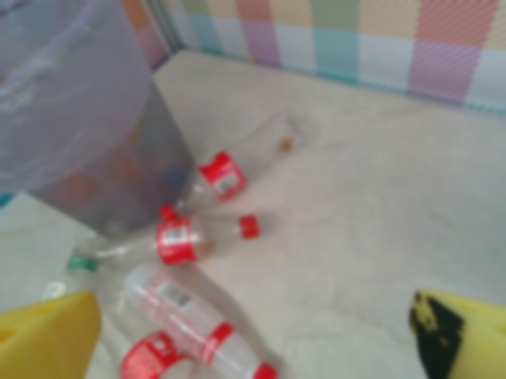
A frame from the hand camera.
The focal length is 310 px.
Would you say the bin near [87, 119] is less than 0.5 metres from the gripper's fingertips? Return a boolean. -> True
